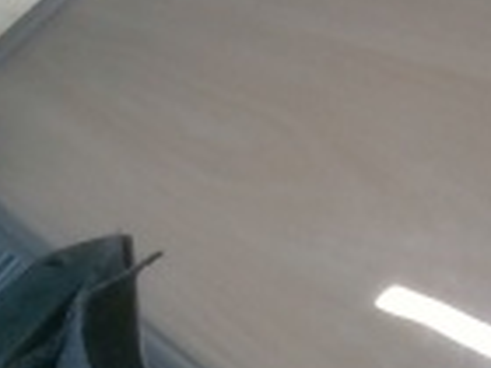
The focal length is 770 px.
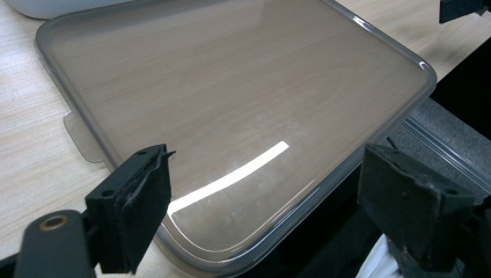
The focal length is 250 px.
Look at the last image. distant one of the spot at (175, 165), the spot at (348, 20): the spot at (348, 20)
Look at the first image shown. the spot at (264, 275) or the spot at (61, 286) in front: the spot at (61, 286)
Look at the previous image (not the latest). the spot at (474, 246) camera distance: 6.8 inches
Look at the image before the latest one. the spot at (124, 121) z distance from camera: 11.0 inches
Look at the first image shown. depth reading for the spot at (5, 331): 3.0 inches
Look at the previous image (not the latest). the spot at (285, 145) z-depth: 9.0 inches
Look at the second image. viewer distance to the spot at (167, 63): 8.2 inches
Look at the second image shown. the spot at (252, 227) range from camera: 5.8 inches
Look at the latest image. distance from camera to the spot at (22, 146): 5.7 inches
